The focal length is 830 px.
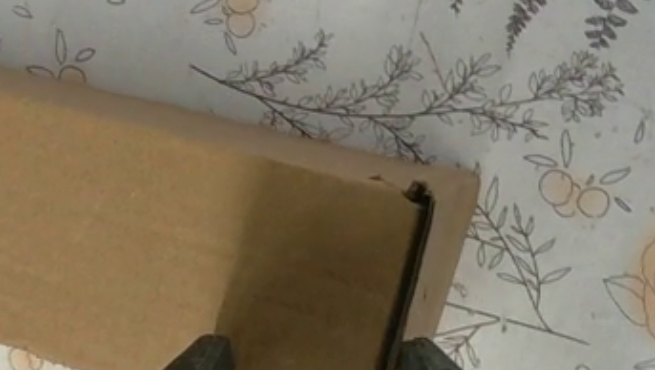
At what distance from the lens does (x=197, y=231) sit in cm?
15.0

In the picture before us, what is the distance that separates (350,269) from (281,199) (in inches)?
0.68

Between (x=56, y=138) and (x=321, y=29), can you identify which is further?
(x=321, y=29)

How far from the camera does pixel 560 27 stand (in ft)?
0.739

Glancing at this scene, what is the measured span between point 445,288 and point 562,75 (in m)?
0.065

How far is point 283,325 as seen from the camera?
14.8 cm

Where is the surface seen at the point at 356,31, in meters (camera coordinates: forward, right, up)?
(0.239, 0.008, 0.043)

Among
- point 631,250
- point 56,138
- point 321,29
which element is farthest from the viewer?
point 321,29

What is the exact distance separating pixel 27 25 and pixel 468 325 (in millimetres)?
165

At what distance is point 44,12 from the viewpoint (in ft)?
0.863

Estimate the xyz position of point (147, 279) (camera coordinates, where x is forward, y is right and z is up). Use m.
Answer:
(0.153, -0.034, -0.018)

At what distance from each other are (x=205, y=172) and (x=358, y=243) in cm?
3.0

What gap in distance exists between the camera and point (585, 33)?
0.734 ft

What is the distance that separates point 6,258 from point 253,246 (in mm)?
51

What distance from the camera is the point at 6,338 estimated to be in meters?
0.162

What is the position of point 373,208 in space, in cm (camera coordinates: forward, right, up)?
(14.3, 0.8, -0.4)

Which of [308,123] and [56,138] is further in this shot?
[308,123]

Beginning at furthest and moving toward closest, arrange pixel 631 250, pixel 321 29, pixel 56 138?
pixel 321 29 → pixel 631 250 → pixel 56 138

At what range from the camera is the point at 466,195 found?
20.2cm

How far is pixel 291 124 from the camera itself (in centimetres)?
24.4

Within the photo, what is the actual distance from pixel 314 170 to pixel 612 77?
112mm

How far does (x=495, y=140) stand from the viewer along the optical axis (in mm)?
229
